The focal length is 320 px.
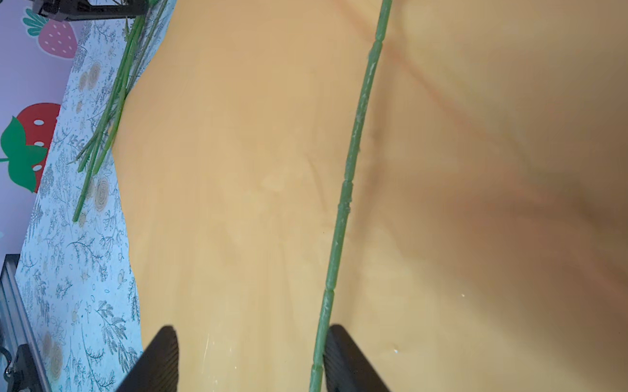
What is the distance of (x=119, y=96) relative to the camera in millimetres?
344

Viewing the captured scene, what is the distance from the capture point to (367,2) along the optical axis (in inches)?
7.32

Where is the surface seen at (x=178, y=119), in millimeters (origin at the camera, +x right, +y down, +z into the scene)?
(-127, -66, 278)

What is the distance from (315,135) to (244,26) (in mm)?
116

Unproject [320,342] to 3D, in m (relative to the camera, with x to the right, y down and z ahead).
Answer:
(0.001, 0.071, 0.182)

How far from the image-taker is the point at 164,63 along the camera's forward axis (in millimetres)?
305

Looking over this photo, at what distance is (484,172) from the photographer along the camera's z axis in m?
0.153

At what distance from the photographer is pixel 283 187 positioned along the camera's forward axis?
0.207 m

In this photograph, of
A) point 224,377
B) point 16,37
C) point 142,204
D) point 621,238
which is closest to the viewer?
point 621,238

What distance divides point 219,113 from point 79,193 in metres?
0.282

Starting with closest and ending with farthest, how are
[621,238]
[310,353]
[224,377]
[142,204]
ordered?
[621,238] < [310,353] < [224,377] < [142,204]

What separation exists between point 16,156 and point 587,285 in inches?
28.59

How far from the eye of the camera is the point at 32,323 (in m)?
0.423

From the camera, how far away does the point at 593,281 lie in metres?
0.136

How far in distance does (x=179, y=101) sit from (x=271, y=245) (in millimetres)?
165

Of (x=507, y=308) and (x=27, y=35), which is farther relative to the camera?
(x=27, y=35)

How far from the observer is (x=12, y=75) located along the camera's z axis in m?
0.447

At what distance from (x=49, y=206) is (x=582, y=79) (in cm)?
60.1

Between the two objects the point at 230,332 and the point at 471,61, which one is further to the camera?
the point at 230,332

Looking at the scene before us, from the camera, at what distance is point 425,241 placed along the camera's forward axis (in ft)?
0.534

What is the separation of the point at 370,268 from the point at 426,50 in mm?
105

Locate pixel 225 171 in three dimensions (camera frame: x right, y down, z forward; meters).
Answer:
(-0.068, -0.018, 0.237)

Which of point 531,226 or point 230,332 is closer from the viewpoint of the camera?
point 531,226
